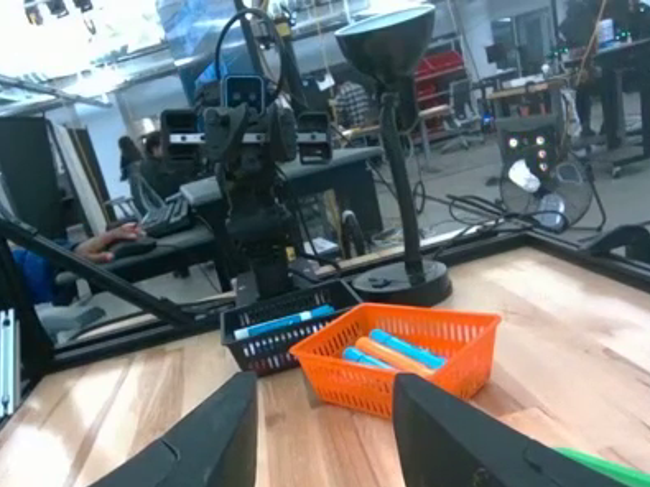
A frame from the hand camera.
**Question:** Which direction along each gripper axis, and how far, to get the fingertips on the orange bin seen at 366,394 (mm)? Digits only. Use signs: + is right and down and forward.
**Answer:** (63, 172, 289)

